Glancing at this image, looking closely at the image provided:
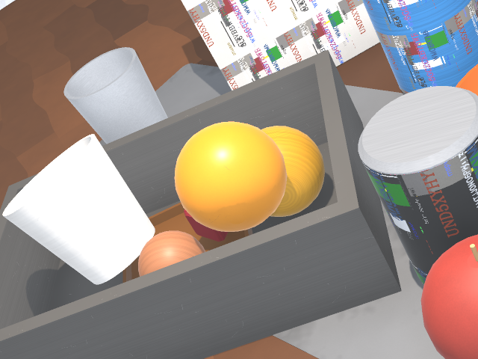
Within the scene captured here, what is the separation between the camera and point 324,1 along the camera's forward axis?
29.53 inches

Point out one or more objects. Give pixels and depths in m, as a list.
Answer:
- can [426,169]: 0.445 m

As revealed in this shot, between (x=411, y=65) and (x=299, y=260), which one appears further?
(x=411, y=65)

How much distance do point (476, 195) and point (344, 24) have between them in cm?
34.2

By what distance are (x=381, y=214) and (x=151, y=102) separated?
0.246 metres

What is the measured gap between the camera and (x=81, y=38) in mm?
1161

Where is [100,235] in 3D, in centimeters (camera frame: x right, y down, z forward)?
(-9.6, 3.9, 58.6)

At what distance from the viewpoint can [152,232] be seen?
617 millimetres

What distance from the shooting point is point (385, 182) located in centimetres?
46.6

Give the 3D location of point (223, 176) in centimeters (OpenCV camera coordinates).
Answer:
(-1.0, -0.2, 53.3)

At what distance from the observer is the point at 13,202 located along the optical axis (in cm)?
62.2

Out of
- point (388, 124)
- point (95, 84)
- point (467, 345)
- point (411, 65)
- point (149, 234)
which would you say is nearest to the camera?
point (467, 345)

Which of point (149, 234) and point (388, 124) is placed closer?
point (388, 124)

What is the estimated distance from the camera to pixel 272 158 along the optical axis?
54.7 cm

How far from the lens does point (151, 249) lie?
0.583 metres

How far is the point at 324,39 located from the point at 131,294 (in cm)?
34.0

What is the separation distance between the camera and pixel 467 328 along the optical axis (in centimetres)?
41.5

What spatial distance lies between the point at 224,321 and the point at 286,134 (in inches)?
5.74
